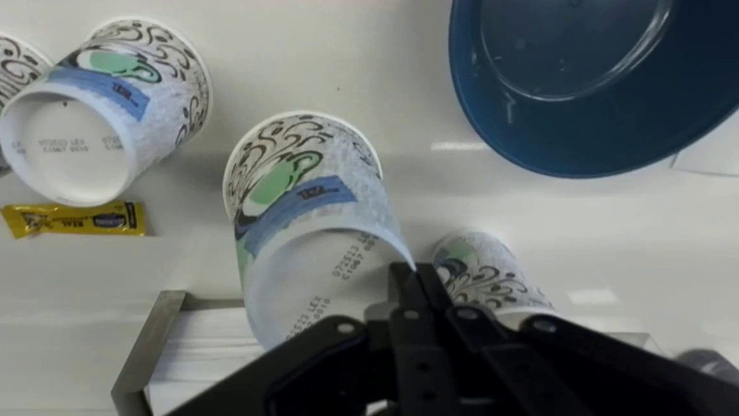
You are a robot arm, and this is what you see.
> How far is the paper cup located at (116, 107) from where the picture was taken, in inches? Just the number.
8.5
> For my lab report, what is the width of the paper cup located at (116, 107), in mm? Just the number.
63
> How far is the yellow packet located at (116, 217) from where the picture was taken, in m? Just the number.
0.372
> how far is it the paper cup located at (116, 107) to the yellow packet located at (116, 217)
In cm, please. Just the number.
17.8
